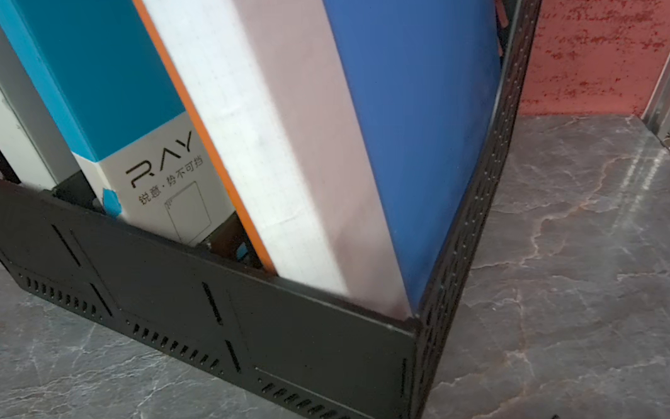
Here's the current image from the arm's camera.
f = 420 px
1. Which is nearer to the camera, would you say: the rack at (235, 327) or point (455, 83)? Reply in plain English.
Of the rack at (235, 327) and point (455, 83), the camera is closer to the rack at (235, 327).
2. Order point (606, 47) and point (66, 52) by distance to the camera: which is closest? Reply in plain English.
Of point (66, 52) and point (606, 47), the one nearer the lens is point (66, 52).
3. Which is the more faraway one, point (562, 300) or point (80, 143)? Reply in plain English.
When point (562, 300) and point (80, 143) are compared by camera distance, the farther is point (562, 300).
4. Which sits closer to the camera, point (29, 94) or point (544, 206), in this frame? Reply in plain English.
Between point (544, 206) and point (29, 94), the nearer to the camera turns out to be point (29, 94).
